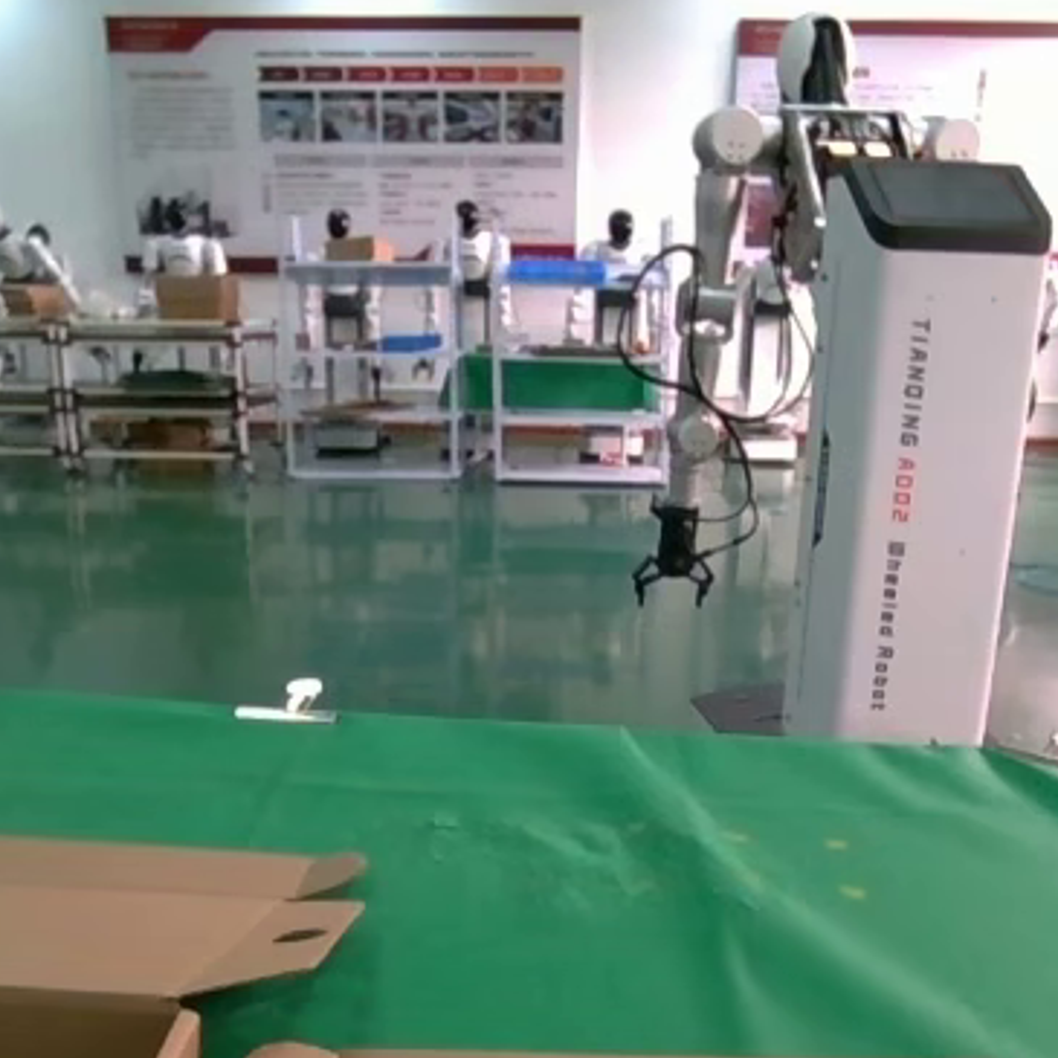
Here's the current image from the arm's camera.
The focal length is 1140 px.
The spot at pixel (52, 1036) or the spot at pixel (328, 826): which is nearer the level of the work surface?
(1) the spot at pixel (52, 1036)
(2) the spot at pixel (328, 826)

(2)

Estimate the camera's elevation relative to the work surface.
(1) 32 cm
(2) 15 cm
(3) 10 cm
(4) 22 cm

(1)

